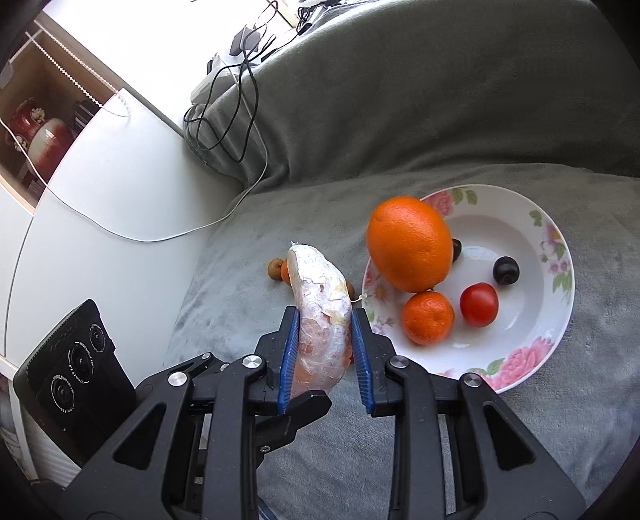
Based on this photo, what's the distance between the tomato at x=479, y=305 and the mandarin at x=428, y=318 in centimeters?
3.9 centimeters
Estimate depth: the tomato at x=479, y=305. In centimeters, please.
14.6 centimeters
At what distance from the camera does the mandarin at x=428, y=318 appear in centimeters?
15.8 centimeters
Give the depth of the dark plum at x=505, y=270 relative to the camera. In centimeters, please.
15.1 centimeters
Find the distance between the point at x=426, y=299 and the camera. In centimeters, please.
16.5 centimeters
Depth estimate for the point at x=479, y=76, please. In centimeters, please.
15.2 centimeters
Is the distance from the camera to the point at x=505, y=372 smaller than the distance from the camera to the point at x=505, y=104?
Yes
